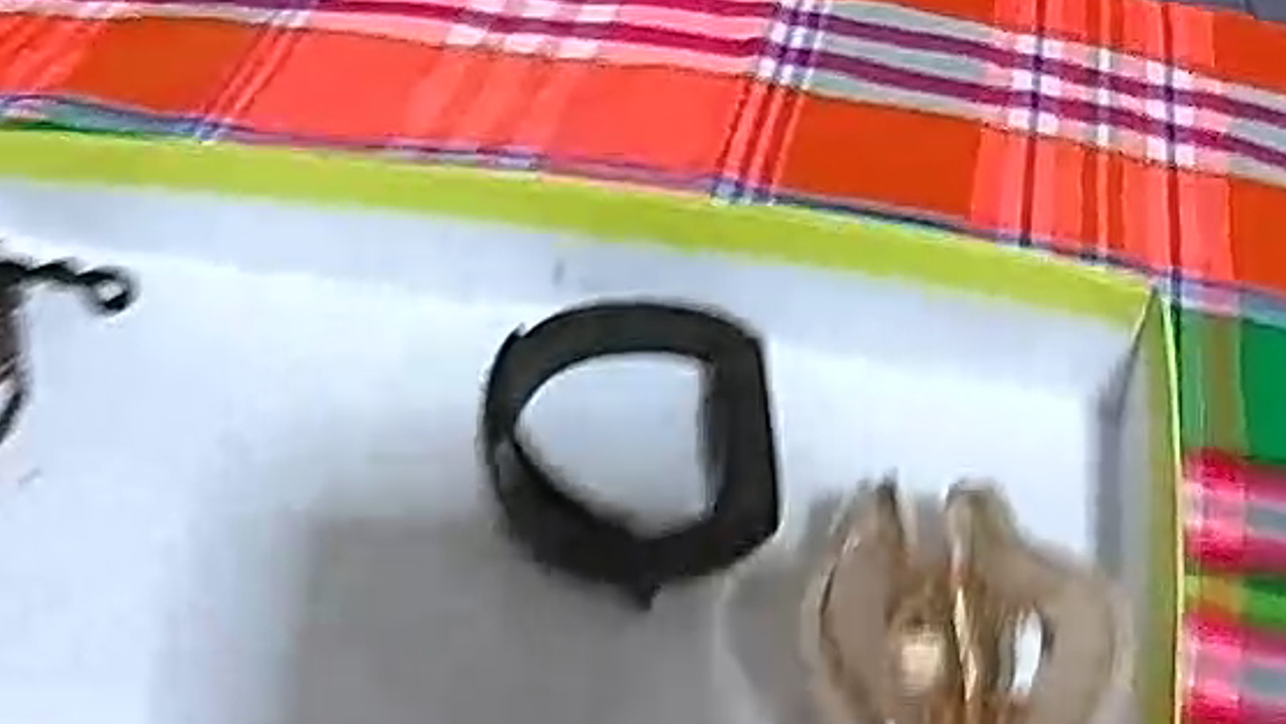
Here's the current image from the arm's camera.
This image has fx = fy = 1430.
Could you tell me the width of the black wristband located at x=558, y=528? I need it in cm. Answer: I'd say 5.1 cm.
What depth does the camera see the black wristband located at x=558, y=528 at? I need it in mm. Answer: Depth: 246 mm.
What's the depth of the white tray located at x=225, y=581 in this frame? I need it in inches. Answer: Its depth is about 10.3 in.
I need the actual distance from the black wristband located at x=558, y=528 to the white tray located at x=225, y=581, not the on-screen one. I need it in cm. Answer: Just about 6.4 cm.
